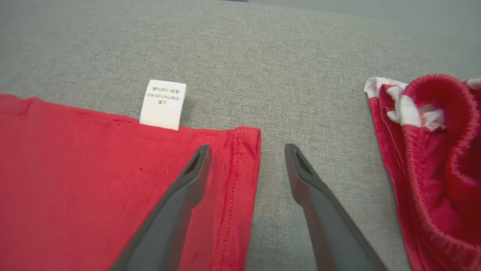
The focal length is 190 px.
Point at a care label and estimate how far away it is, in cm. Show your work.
Pixel: (162, 104)
Edge pixels: (158, 126), (167, 80)
Apparent size = sqrt((167 - 158)^2 + (126 - 80)^2) = 47 px
Physical size ≈ 3.2 cm
Distance = focal length * physical size / apparent size = 190 * 3.2 / 47 = 12.9 cm
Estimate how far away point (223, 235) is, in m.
0.103
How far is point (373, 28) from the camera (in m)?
0.202
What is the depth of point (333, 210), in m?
0.067
